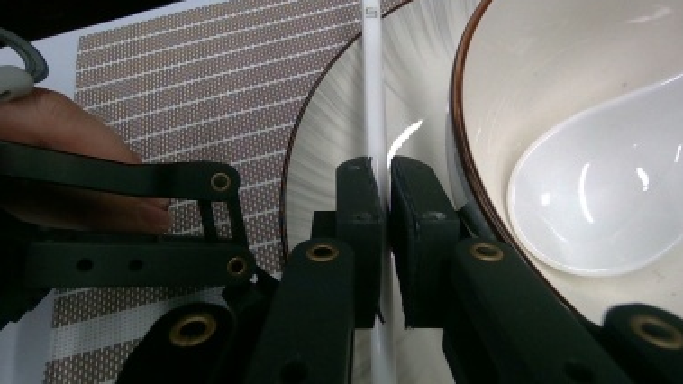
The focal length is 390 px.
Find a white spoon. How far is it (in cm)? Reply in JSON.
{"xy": [619, 181], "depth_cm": 10.7}
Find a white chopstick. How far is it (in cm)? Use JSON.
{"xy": [372, 71], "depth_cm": 12.5}
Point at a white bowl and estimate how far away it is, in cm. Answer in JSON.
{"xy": [595, 22], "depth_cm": 10.9}
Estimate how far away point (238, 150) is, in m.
0.169
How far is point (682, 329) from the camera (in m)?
0.055
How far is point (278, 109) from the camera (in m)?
0.176
